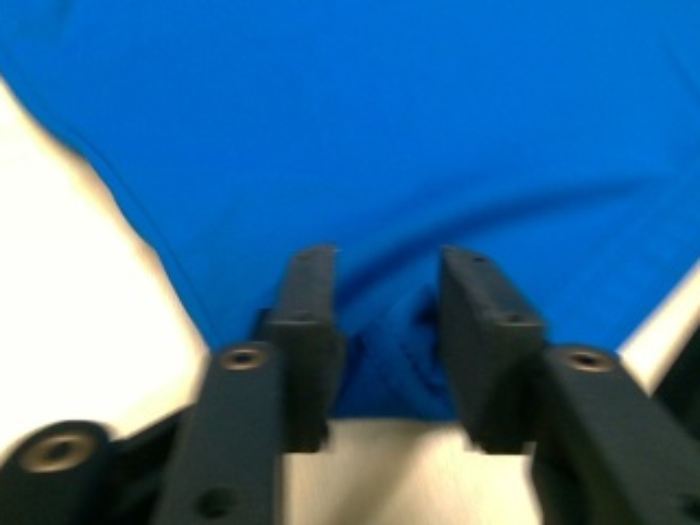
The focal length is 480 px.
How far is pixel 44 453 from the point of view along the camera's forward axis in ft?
0.191

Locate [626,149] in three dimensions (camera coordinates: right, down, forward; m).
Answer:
(0.110, -0.045, 0.188)

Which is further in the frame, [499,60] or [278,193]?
[499,60]

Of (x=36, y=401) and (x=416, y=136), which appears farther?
(x=416, y=136)

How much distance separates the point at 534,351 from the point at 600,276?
10.6 cm

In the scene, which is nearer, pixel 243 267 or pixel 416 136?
pixel 243 267

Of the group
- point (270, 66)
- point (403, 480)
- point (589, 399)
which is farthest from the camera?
point (270, 66)

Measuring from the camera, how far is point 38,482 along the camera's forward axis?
5.2 centimetres

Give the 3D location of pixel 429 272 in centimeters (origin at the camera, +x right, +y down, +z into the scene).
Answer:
(2.7, 0.3, 16.1)

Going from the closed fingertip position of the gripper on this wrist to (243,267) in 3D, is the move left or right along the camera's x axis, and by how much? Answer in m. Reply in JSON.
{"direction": "left", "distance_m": 0.044}

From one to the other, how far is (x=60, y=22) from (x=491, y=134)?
0.180 metres

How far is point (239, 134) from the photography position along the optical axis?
18.1 centimetres

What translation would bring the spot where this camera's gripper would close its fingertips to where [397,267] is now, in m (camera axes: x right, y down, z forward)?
(0.007, -0.006, 0.048)

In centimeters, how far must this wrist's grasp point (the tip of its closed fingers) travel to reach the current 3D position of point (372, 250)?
4.7

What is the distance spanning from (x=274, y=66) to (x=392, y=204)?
0.076 metres

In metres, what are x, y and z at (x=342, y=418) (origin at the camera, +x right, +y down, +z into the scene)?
(-0.002, 0.043, 0.131)

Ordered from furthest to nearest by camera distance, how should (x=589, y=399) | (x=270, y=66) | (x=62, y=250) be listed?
(x=270, y=66)
(x=62, y=250)
(x=589, y=399)

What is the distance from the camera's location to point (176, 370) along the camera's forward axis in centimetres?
14.6

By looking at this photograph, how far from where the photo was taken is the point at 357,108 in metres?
0.189

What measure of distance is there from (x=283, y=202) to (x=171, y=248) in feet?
0.136

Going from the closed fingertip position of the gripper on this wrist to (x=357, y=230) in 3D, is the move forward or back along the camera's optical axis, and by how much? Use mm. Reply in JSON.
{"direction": "forward", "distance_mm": 53}

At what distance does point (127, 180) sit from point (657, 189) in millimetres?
198

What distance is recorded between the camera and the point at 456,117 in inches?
7.50

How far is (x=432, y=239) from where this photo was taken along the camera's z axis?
6.54 inches

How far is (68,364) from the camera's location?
146 mm

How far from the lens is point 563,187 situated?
178mm

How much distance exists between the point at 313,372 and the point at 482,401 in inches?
1.09
